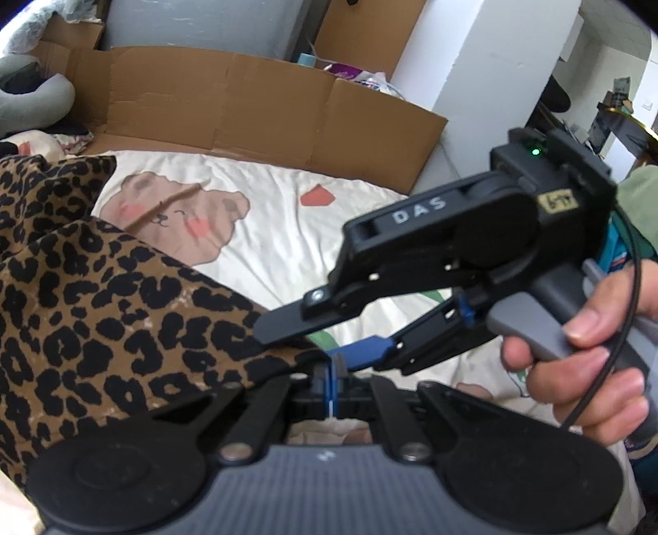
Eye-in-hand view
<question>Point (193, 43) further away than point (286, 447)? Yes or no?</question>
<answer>yes</answer>
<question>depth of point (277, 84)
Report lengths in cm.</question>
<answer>47.5</answer>
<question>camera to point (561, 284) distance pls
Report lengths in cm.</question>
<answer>10.9</answer>
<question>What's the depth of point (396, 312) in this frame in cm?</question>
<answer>36.7</answer>
